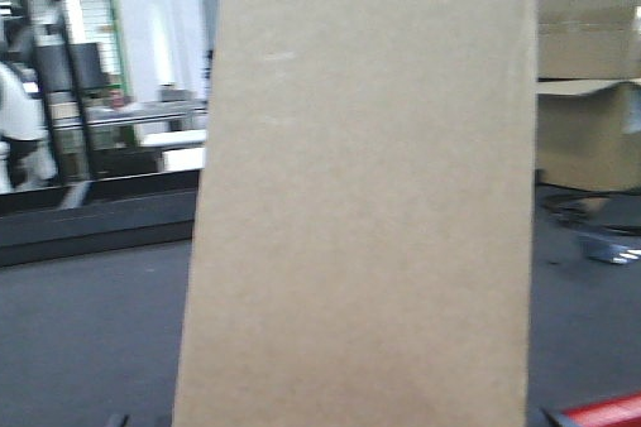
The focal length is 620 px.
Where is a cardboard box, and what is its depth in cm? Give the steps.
Position in the image: (358, 253)
Endpoints: (187, 297), (528, 309)
Apparent size = sqrt((528 - 187)**2 + (309 - 297)**2) = 341 px
True size ~ 4.9 cm
Depth = focal length * true size / apparent size = 620 * 4.9 / 341 = 8.9 cm
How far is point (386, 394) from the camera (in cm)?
8.6
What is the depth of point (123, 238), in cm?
129.6
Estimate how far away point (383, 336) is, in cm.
8.7
